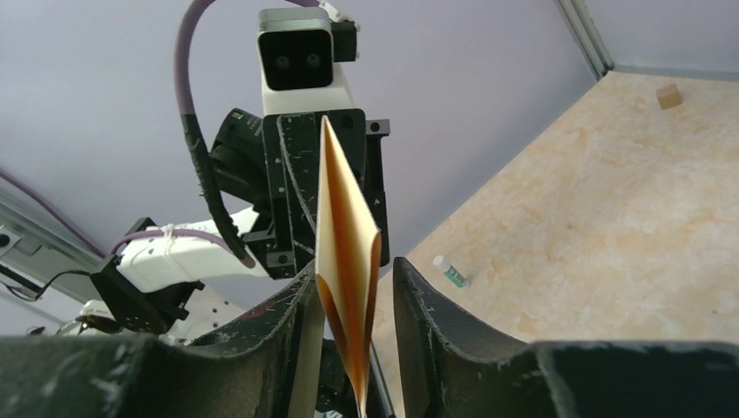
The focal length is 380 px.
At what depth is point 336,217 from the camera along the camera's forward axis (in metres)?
0.11

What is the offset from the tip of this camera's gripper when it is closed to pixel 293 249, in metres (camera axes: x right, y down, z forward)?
(-0.046, 0.004, 0.095)

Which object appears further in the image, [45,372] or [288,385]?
[288,385]

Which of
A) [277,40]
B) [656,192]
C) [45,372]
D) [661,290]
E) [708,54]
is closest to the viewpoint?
[45,372]

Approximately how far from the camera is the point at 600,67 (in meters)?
0.79

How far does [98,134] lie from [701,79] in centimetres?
101.9

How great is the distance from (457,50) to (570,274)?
46.9 cm

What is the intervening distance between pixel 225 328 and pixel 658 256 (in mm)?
543

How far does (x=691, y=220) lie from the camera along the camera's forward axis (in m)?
0.46

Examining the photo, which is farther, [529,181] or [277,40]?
[529,181]

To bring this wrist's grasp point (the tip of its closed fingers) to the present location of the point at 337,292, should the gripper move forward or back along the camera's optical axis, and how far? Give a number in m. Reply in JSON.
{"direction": "back", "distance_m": 0.044}

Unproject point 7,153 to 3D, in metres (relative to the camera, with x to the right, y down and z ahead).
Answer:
(-0.627, -0.100, 0.645)

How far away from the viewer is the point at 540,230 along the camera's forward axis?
0.61 meters

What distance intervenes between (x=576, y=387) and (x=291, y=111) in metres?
0.24

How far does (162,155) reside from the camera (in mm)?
697

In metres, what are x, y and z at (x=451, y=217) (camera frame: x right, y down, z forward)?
(0.174, 0.012, 0.800)

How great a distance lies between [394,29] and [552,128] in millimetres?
372

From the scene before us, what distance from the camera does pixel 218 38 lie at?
2.107 ft

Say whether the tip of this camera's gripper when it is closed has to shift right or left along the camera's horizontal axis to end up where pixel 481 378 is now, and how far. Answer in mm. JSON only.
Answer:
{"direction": "right", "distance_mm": 17}

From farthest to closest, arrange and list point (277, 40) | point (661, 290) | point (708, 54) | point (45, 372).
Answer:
point (708, 54)
point (661, 290)
point (277, 40)
point (45, 372)

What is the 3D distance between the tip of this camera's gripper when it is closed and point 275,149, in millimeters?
111

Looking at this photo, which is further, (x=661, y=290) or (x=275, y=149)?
(x=661, y=290)

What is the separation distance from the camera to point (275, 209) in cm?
24.1

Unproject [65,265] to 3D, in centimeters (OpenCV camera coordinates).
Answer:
(-59.3, 10.5, 72.7)

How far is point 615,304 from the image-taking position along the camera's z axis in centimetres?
45.8

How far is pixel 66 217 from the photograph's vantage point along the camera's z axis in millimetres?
706

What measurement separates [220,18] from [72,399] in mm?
728
